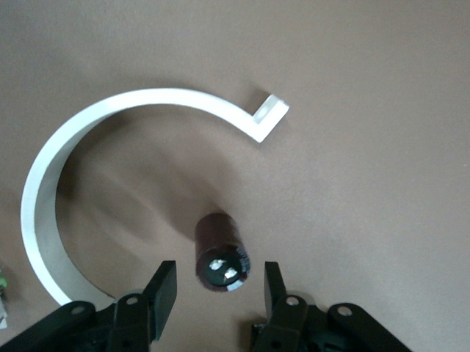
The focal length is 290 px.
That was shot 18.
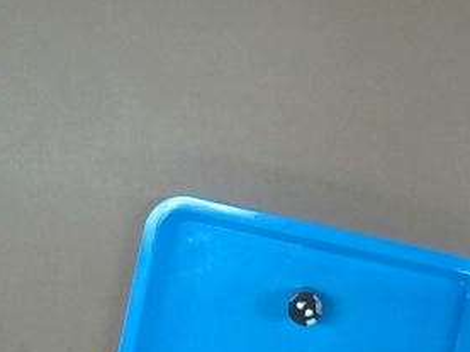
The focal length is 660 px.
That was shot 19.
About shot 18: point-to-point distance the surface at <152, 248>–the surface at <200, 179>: 5.8 centimetres
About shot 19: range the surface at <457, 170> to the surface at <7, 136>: 43.1 centimetres
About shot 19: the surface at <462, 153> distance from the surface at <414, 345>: 19.0 centimetres
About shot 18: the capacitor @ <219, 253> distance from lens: 14.6 centimetres
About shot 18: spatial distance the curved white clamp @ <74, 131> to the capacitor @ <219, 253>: 9.5 centimetres
